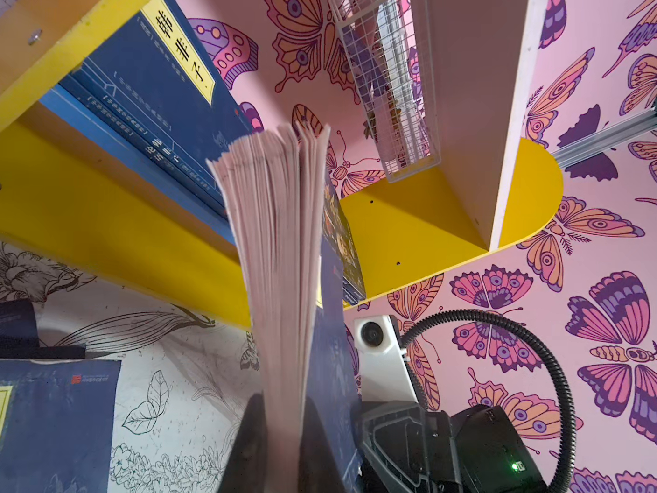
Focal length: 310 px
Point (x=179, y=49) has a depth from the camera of 246 mm.
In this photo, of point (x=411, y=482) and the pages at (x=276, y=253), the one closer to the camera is the pages at (x=276, y=253).
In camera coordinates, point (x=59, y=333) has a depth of 237 mm.
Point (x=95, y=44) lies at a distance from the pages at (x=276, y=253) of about 149 mm.
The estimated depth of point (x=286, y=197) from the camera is 86 mm.
